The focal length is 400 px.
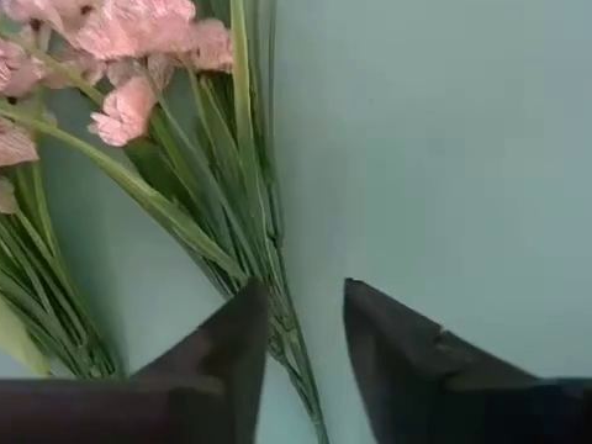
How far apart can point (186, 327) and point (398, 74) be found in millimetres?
143

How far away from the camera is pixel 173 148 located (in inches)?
5.65

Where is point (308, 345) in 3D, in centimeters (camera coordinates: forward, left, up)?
(19.1, -0.6, -5.9)

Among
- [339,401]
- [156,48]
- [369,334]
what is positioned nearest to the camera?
[369,334]

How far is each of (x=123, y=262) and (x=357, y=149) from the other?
112 millimetres

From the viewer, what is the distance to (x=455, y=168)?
0.17m

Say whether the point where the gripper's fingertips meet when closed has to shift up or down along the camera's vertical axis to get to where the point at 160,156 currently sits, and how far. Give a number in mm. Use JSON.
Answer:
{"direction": "up", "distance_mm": 44}

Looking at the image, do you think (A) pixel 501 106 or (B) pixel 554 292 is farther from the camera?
(B) pixel 554 292

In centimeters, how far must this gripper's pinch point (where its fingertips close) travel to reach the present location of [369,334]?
2.7

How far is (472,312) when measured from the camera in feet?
0.63

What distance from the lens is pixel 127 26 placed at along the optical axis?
0.409ft

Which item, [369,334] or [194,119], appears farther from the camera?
[194,119]

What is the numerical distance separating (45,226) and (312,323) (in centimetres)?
12.2

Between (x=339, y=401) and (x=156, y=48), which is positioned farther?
(x=339, y=401)

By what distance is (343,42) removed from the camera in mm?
156

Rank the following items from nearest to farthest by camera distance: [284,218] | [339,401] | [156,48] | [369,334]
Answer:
[369,334]
[156,48]
[284,218]
[339,401]

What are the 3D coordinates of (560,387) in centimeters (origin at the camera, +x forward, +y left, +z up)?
(3.9, -2.5, -1.6)

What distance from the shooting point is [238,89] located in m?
0.13

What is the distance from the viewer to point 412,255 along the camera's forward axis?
0.596 feet

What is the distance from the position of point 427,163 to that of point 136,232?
0.13 metres

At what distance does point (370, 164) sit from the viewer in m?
0.17

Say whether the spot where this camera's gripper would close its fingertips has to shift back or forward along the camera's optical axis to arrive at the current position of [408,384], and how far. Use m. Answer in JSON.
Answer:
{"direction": "back", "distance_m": 0.041}

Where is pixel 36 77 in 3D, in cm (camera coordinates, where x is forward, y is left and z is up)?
(12.8, 8.7, 4.9)

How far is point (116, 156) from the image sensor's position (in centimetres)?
15.3

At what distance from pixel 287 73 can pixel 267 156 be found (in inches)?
1.36

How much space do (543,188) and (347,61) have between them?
0.10 m

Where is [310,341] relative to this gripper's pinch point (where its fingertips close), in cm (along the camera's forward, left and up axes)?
(8.1, -0.3, -3.7)
